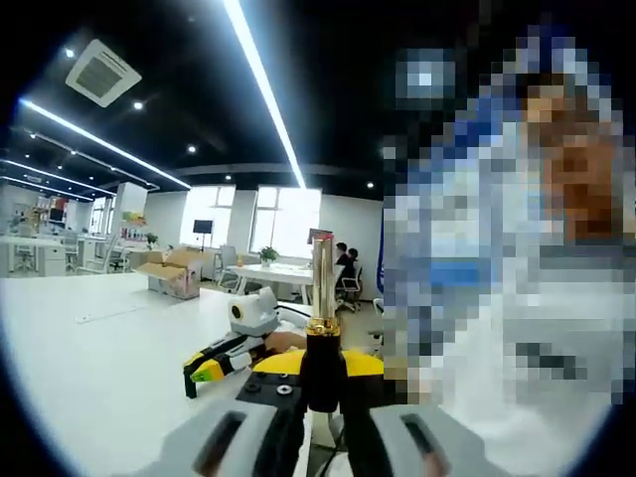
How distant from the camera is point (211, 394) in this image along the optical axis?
0.754 ft

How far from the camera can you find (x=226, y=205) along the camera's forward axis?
4961 millimetres

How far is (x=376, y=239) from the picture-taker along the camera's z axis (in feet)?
15.625

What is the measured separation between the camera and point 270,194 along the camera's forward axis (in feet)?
16.168

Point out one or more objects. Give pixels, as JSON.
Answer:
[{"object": "uncapped lipstick", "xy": [321, 298]}, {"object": "white table", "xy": [89, 368]}]

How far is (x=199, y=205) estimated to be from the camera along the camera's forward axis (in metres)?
4.956

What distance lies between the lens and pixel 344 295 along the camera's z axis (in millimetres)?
4303

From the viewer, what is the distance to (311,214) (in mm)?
4878

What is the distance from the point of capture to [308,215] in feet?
16.005
